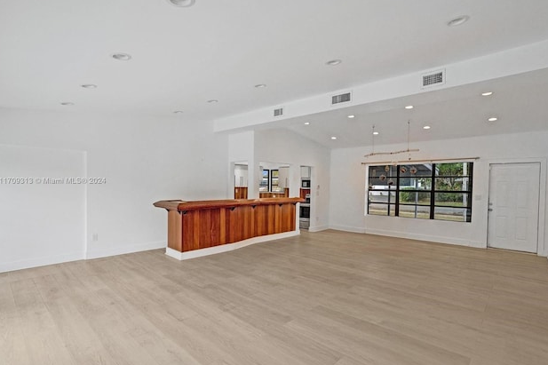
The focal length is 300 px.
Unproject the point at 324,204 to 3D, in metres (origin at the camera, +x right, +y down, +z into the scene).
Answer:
(1.55, 0.68, 9.30)

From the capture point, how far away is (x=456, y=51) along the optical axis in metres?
3.09

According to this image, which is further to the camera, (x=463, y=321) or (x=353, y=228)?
(x=353, y=228)

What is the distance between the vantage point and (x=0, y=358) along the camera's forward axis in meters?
2.43

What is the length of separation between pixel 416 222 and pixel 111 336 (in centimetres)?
726

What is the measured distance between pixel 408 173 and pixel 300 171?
289 centimetres

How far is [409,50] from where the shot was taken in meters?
3.03

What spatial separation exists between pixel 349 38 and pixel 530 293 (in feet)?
13.4

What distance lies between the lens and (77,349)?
2.57 meters

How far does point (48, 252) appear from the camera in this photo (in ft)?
17.1

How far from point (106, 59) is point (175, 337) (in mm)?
2792

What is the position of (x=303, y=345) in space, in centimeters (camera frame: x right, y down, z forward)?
(25, 142, 264)

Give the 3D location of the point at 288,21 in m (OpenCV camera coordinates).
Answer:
(0.11, -1.29, 2.44)

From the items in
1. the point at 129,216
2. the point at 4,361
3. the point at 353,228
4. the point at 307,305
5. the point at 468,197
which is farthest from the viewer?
the point at 353,228

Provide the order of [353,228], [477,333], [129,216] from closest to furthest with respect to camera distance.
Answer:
1. [477,333]
2. [129,216]
3. [353,228]

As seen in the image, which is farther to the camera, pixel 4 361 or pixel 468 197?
pixel 468 197

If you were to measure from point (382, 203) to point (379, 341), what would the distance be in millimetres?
6211

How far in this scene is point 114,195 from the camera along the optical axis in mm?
5790

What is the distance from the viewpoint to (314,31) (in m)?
2.61

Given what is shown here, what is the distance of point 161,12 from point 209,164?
505 centimetres

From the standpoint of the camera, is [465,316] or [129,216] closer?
[465,316]

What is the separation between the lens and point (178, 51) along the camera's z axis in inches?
118

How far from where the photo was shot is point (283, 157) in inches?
314
